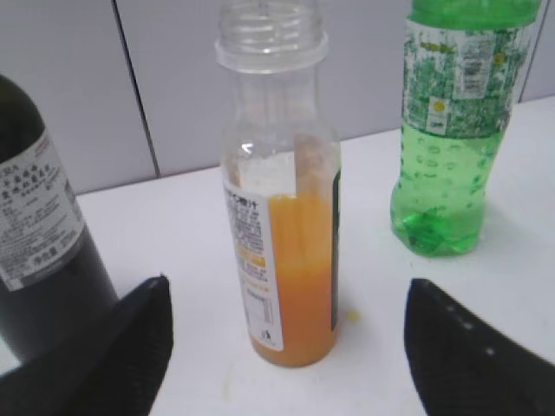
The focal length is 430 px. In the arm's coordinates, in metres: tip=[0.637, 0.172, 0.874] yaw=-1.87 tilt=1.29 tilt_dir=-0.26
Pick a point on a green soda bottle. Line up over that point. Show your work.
Green soda bottle: at (455, 129)
Where the gripper would land: below the image
Error right in the image ≈ 0.091 m
Error up in the image ≈ 0.132 m
Image right, in the arm's axes = (cos(yaw), sin(yaw)) = (cos(-1.87), sin(-1.87)) = (-0.295, -0.956)
Image up, in the arm's axes = (-sin(yaw), cos(yaw)) = (0.956, -0.295)
Move = error right × image right + error up × image up = 0.091 × (-0.295, -0.956) + 0.132 × (0.956, -0.295) = (0.099, -0.126) m
Goal = tip + move = (0.637, 0.172) + (0.099, -0.126) = (0.736, 0.046) m
Distance to move = √(0.099² + (-0.126)²) = 0.160 m
Lined up already (within 0.02 m)? 0.160 ≥ 0.02, so no
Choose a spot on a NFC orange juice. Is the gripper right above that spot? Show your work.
NFC orange juice: at (283, 217)
Where the gripper would land: below the image
Error right in the image ≈ -0.002 m
Error up in the image ≈ 0.054 m
Image right, in the arm's axes = (cos(yaw), sin(yaw)) = (cos(-1.87), sin(-1.87)) = (-0.295, -0.956)
Image up, in the arm's axes = (-sin(yaw), cos(yaw)) = (0.956, -0.295)
Move = error right × image right + error up × image up = -0.002 × (-0.295, -0.956) + 0.054 × (0.956, -0.295) = (0.052, -0.014) m
Goal = tip + move = (0.637, 0.172) + (0.052, -0.014) = (0.689, 0.158) m
Distance to move = √(0.052² + (-0.014)²) = 0.054 m
Lined up (within 0.02 m)? 0.054 ≥ 0.02, so no
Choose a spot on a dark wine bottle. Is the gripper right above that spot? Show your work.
Dark wine bottle: at (39, 250)
Where the gripper would land: below the image
Error right in the image ≈ -0.109 m
Error up in the image ≈ 0.054 m
Image right, in the arm's axes = (cos(yaw), sin(yaw)) = (cos(-1.87), sin(-1.87)) = (-0.295, -0.956)
Image up, in the arm's axes = (-sin(yaw), cos(yaw)) = (0.956, -0.295)
Move = error right × image right + error up × image up = -0.109 × (-0.295, -0.956) + 0.054 × (0.956, -0.295) = (0.084, 0.088) m
Goal = tip + move = (0.637, 0.172) + (0.084, 0.088) = (0.721, 0.260) m
Distance to move = √(0.084² + 0.088²) = 0.122 m
Lined up (within 0.02 m)? 0.122 ≥ 0.02, so no
